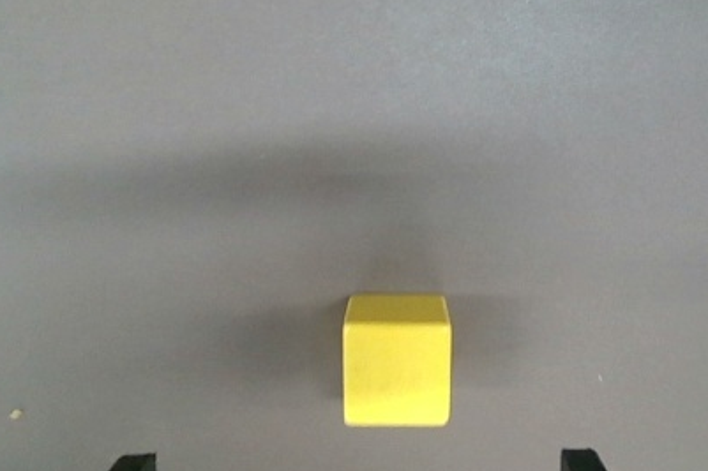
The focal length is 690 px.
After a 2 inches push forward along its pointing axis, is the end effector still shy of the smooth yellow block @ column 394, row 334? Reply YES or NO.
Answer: YES
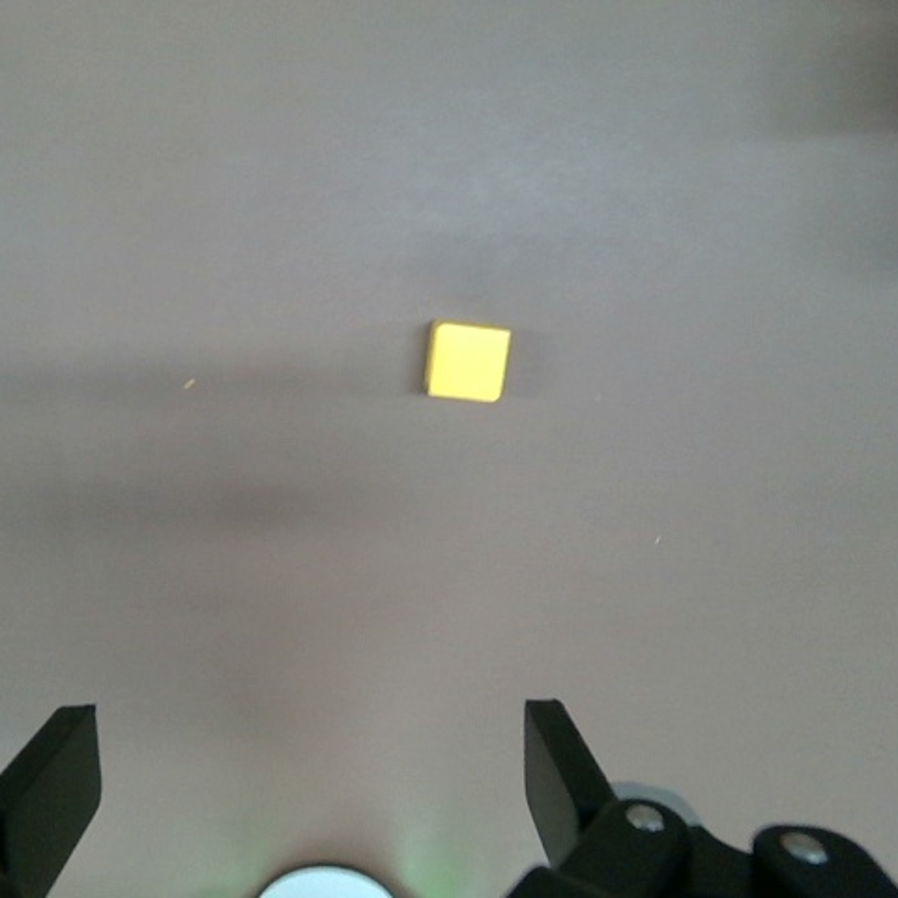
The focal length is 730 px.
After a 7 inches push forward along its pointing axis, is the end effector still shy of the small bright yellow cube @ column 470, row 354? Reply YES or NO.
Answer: YES
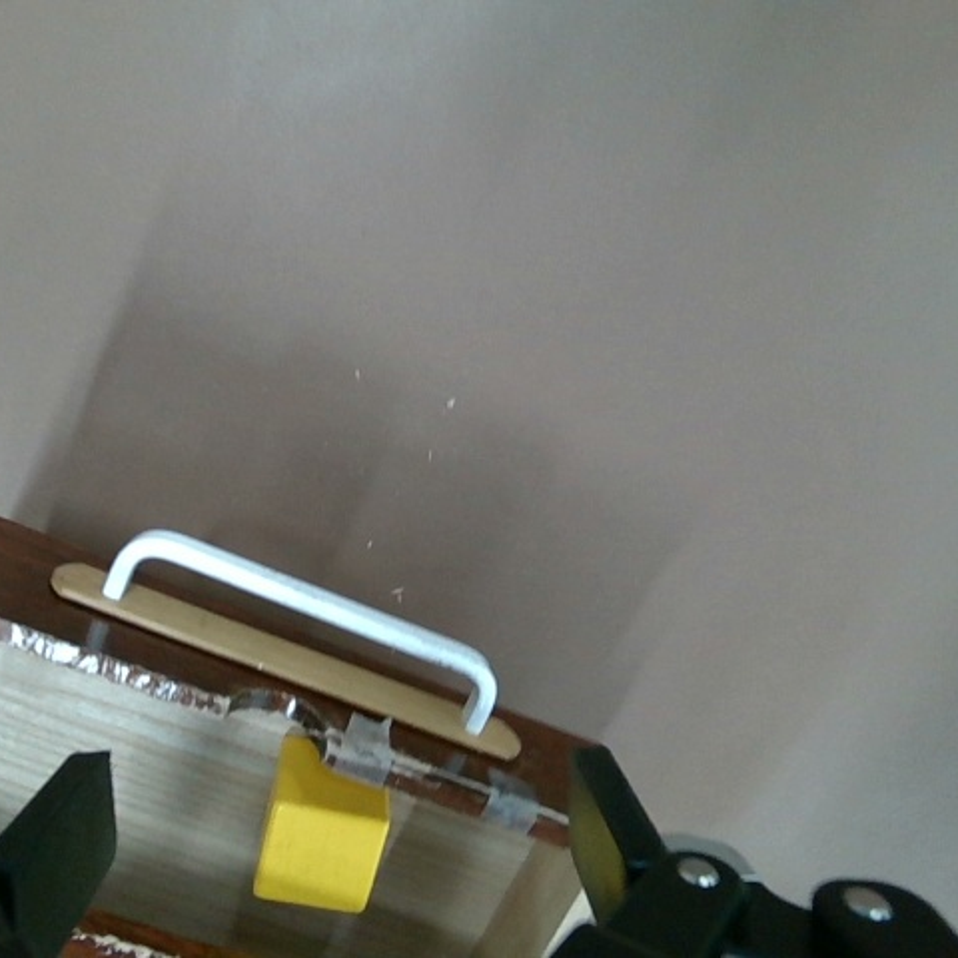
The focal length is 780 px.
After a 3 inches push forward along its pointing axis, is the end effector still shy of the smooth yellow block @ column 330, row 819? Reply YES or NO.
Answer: YES
